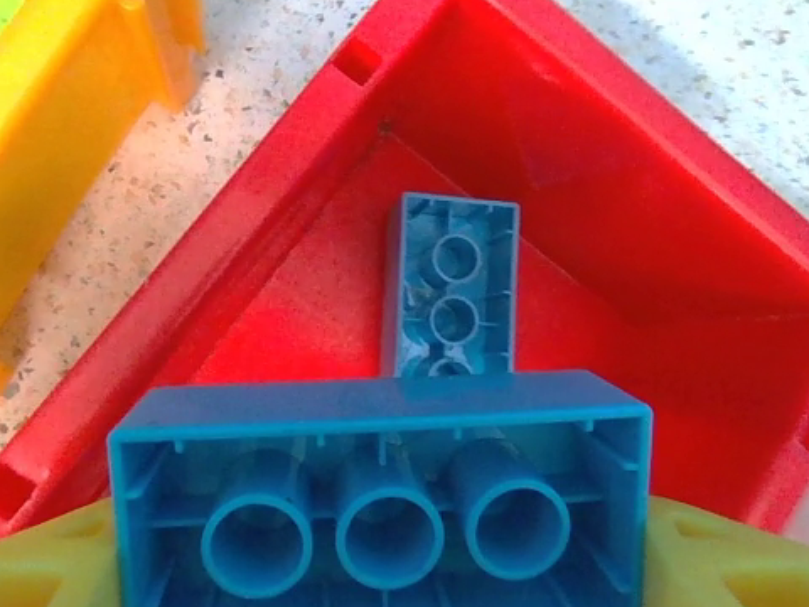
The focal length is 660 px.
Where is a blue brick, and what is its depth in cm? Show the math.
Position in the image: (386, 521)
Edges: (119, 538), (644, 510)
Size in pixels = √((644 − 119)² + (538 − 510)²) = 526 px
Real size ≈ 6.0 cm
Distance = focal length × real size ÷ size in pixels = 660 × 6.0 ÷ 526 = 7.5 cm
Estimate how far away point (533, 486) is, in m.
0.076
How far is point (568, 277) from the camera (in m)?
0.198
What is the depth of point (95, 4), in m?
0.109
